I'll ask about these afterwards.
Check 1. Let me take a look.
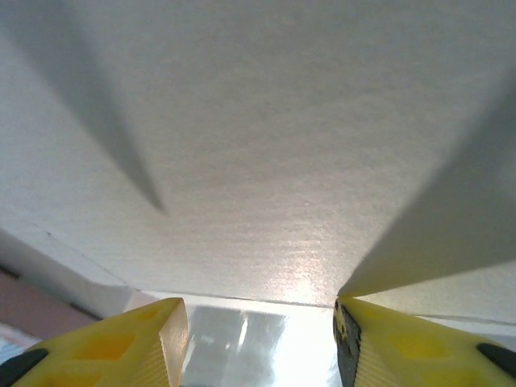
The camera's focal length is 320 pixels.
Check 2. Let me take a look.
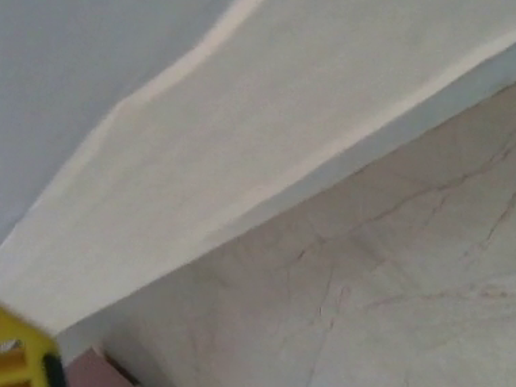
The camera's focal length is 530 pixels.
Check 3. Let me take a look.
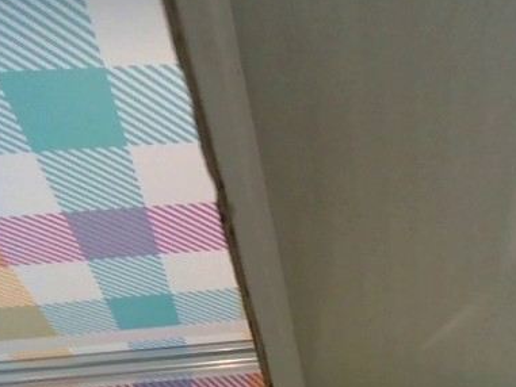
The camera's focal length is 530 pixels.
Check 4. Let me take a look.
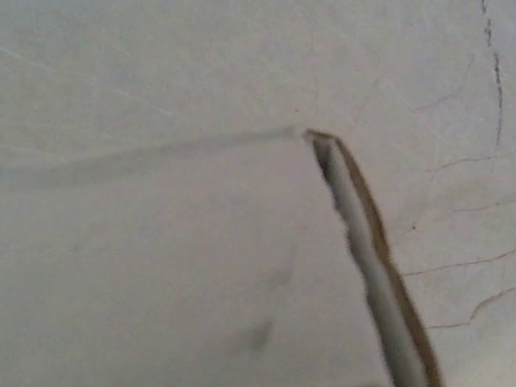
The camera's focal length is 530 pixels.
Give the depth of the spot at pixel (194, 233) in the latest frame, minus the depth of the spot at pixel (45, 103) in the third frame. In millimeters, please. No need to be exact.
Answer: -372mm
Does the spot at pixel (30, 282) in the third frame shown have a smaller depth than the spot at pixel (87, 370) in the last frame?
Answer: No
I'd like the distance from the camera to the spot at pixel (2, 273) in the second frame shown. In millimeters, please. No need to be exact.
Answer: Approximately 174mm
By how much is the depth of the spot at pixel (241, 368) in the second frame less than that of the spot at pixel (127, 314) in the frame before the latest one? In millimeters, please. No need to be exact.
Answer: 522mm
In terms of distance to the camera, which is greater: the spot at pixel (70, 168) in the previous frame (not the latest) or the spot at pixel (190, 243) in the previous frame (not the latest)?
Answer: The spot at pixel (190, 243) in the previous frame (not the latest)
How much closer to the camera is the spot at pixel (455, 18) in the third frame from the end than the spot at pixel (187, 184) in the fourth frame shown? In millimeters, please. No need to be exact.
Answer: 26mm
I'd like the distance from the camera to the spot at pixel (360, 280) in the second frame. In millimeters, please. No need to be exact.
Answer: Approximately 147mm
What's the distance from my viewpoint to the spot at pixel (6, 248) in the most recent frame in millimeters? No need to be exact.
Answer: Approximately 114mm
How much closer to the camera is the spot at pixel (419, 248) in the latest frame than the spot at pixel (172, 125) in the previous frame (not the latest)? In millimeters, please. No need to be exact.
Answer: 375mm
